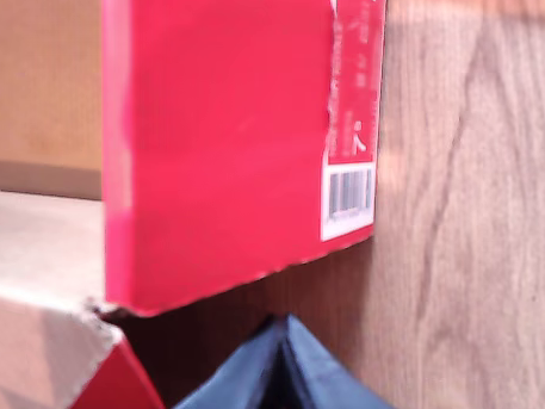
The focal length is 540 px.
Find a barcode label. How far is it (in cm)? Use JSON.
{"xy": [347, 183], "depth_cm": 14.9}
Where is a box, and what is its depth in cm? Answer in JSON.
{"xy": [245, 28], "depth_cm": 10.0}
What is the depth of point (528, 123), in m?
0.154
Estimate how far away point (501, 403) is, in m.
0.163
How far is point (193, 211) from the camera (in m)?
0.090
